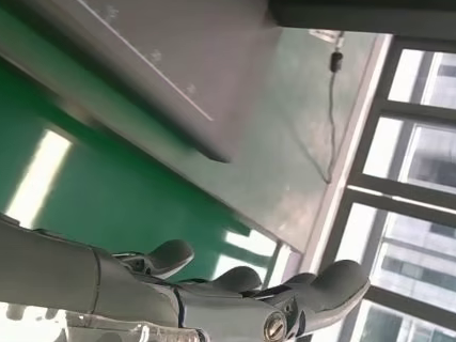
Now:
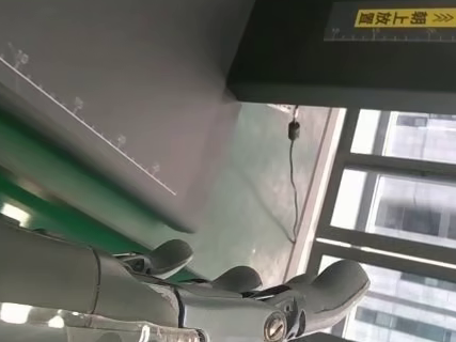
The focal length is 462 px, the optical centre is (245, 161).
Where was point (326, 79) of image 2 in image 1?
[377, 1]
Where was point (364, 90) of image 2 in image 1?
[421, 12]
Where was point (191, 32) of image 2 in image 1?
out of view
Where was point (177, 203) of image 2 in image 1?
[213, 130]
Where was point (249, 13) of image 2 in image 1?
out of view
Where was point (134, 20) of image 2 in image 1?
out of view
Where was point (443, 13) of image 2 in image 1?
out of view
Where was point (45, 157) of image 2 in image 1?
[78, 71]
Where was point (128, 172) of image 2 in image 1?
[164, 92]
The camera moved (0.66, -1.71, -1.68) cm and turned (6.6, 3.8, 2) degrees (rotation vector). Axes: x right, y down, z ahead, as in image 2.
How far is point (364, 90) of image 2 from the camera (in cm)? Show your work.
Same point in image 1: (421, 12)
Lens distortion: small
Corrected for the turn = (421, 12) rotated by (-6.6, -3.8, -2) degrees = (378, 66)
Disparity in y = 66 − 90 = -24 px
Pixels from centre = 66 − 161 = -95 px
Depth = (focal length × move down − pixels from centre × move ahead) / disparity = (462 × (-1.71) − (-95) × (-1.68)) / (-24) = (-790.02 − 159.6) / (-24) = -949.62 / (-24) = 39.6 cm
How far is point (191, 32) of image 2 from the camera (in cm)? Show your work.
Same point in image 1: out of view, so can't triangulate
Depth by eye ≈ 38.1 cm
